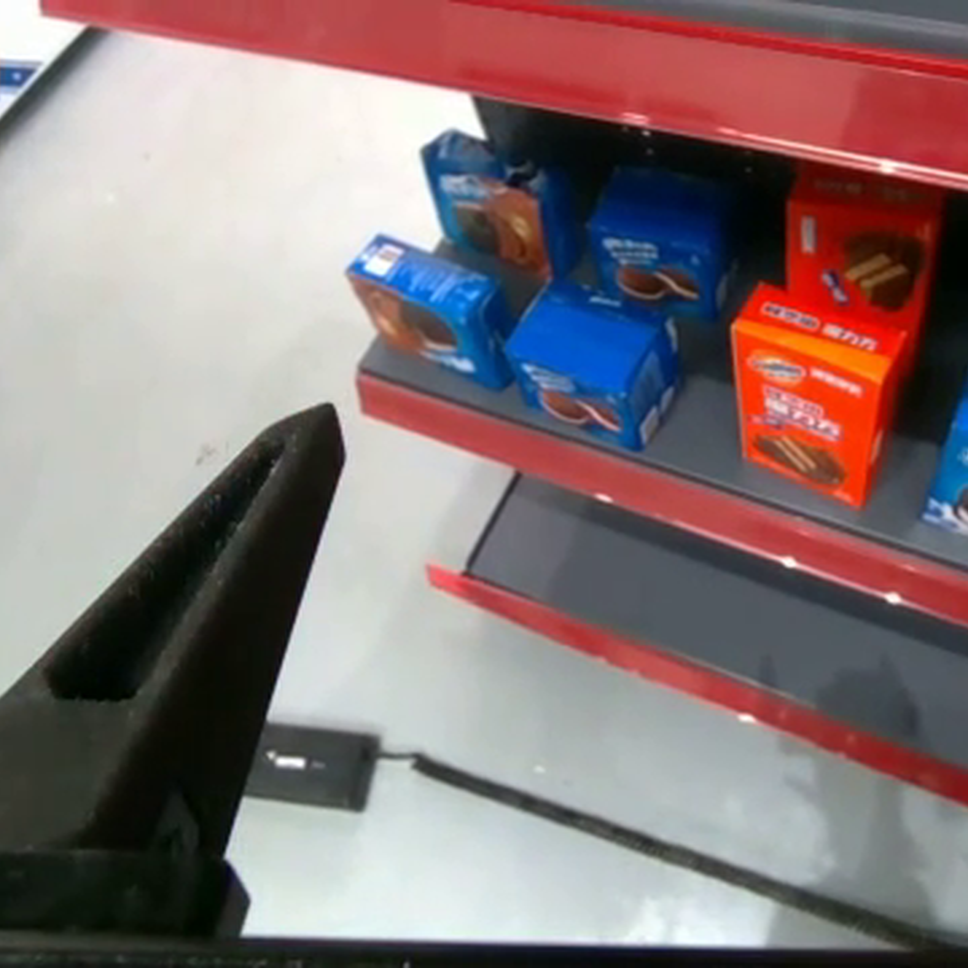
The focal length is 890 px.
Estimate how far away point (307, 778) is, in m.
1.13
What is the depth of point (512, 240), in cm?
81.3
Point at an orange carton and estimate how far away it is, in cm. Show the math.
Pixel: (818, 358)
Edges: (736, 372), (890, 419)
Span in pixels = √((890 − 736)² + (419 − 372)²) = 161 px
Real span ≈ 10.6 cm
Distance = focal length × real span ÷ span in pixels = 890 × 10.6 ÷ 161 = 58.6 cm
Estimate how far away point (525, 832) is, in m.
1.10
